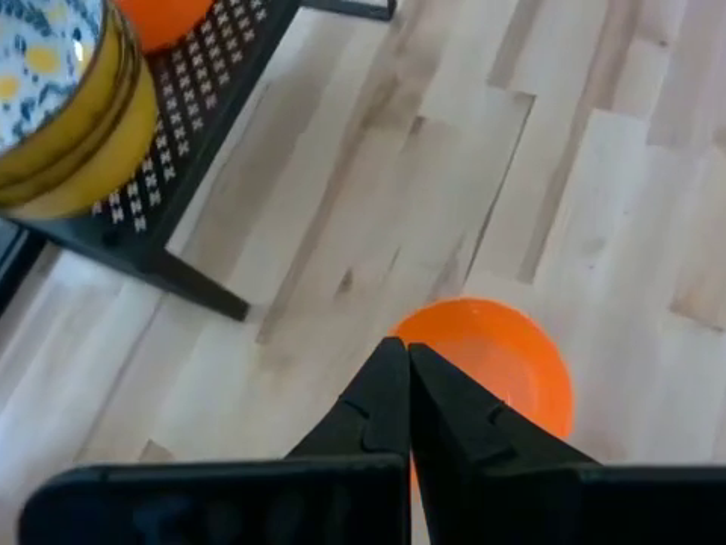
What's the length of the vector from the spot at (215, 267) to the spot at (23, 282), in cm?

18.3 centimeters.

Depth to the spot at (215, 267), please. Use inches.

15.6 inches.

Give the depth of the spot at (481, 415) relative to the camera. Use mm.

71 millimeters.

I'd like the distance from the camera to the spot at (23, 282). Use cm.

43.0 centimeters.

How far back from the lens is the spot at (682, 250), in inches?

13.0 inches.

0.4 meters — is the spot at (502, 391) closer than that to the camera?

Yes.

